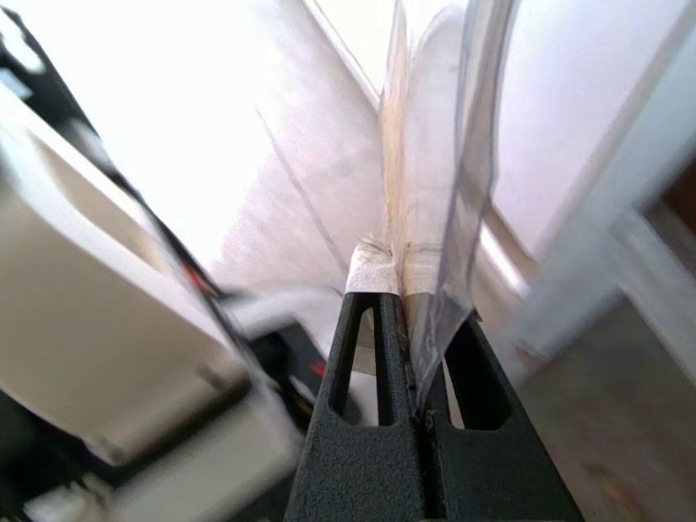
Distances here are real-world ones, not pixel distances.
Straight-line distance, the spot at (533, 222) to the spot at (644, 232)?
Measured point to point, the spot at (533, 222) and the spot at (644, 232) are 654 mm apart.
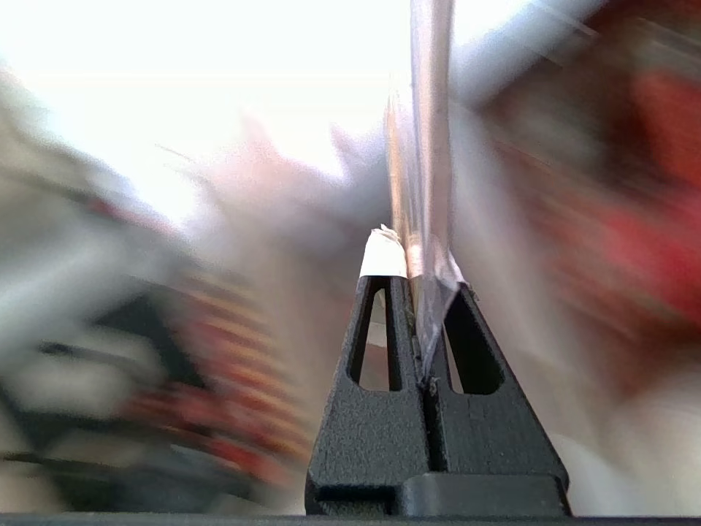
Straight-line distance, the spot at (564, 386) to the spot at (612, 414)?
Measured point to point, the spot at (564, 386) and the spot at (612, 414) are 56 mm apart.
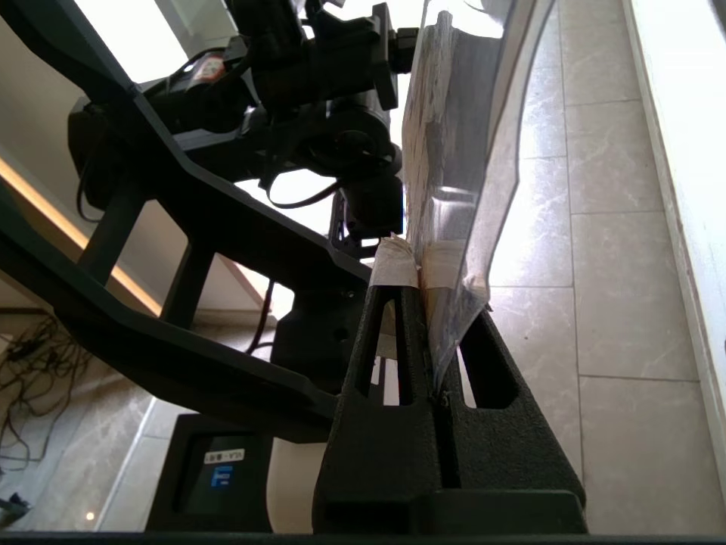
Straight-line distance, the spot at (554, 364) to the spot at (653, 372)?
Measured point to point, the spot at (554, 364) and the spot at (653, 372) are 247 mm apart.
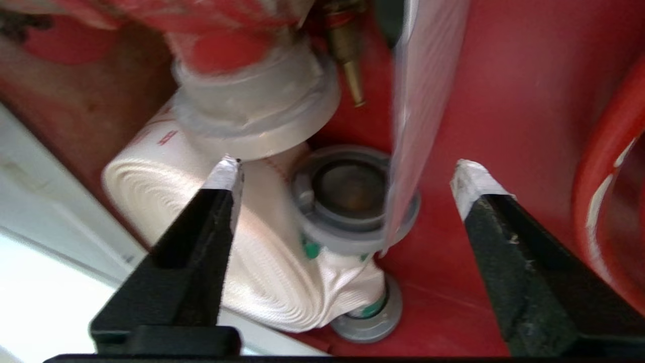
Straight-line distance, the spot at (215, 125) to the spot at (269, 280)?
Measured point to point, the spot at (215, 125) and the spot at (269, 280) are 186 mm apart.
